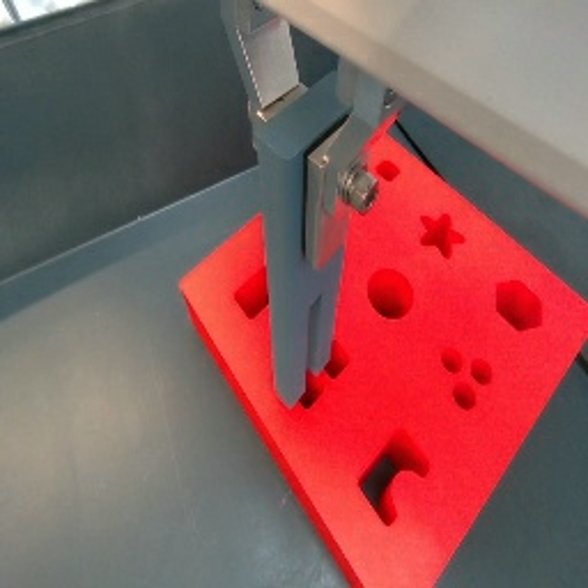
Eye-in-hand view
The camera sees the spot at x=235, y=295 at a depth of 28.2 centimeters.
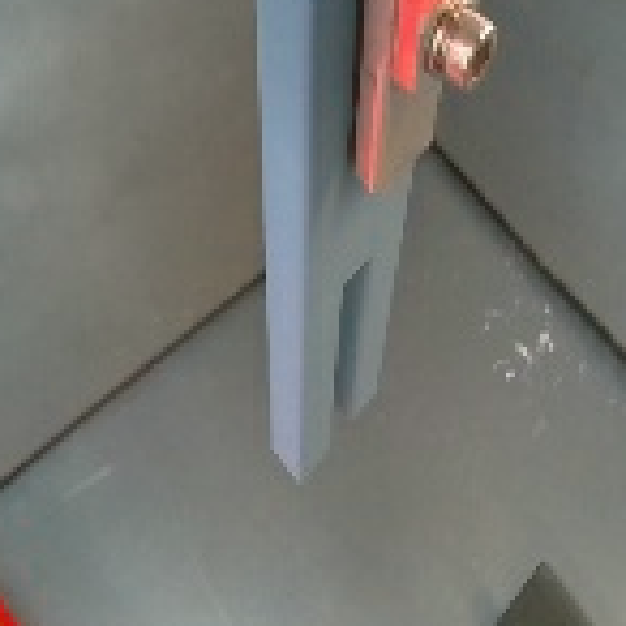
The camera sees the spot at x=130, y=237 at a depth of 39.2 centimeters.
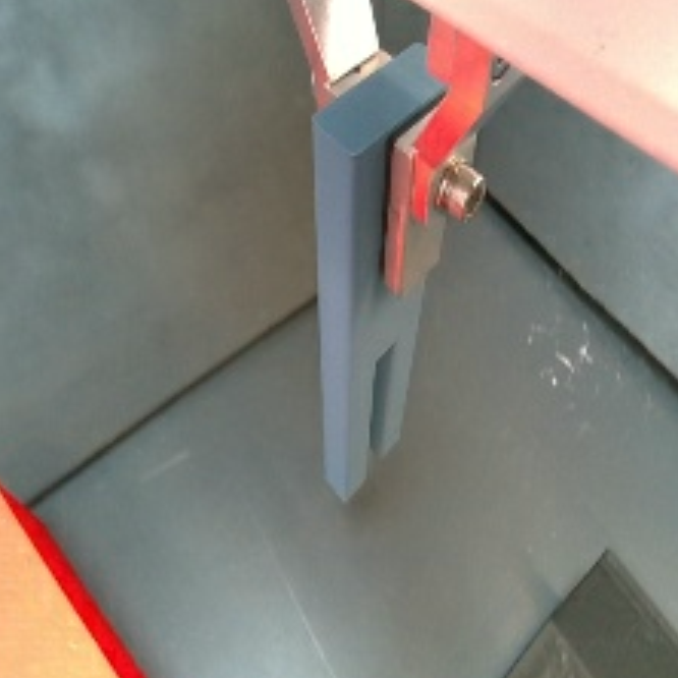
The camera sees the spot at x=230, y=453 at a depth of 29.4 centimeters.
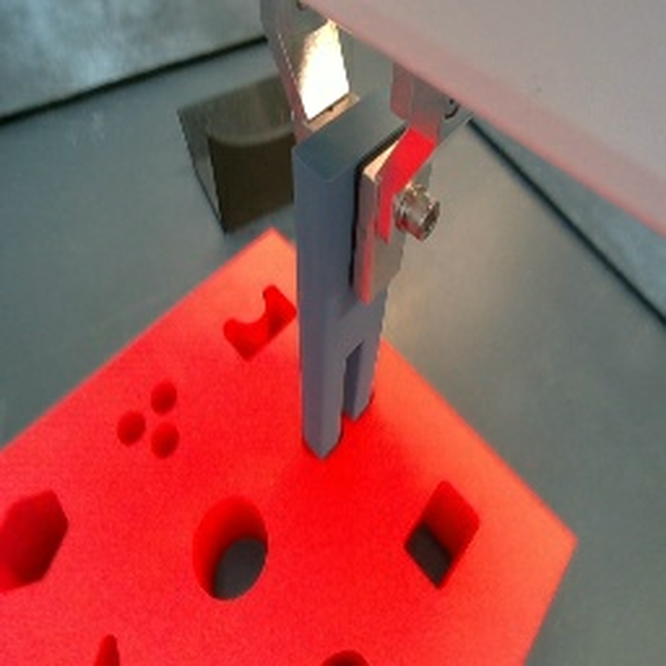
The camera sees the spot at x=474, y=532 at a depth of 20.3 centimeters.
